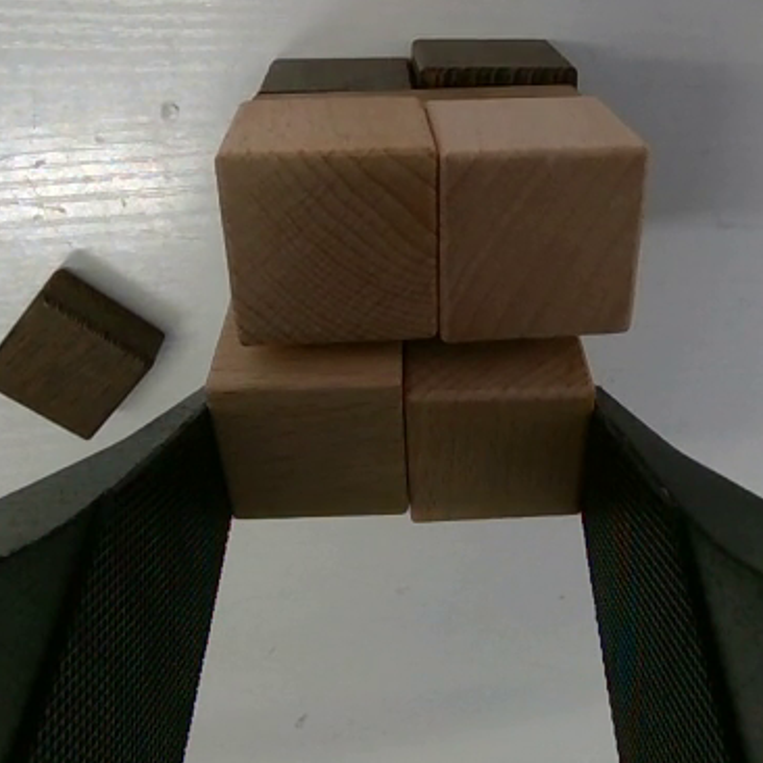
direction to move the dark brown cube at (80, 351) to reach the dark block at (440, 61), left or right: right
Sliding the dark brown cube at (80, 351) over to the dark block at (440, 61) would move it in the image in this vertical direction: up.
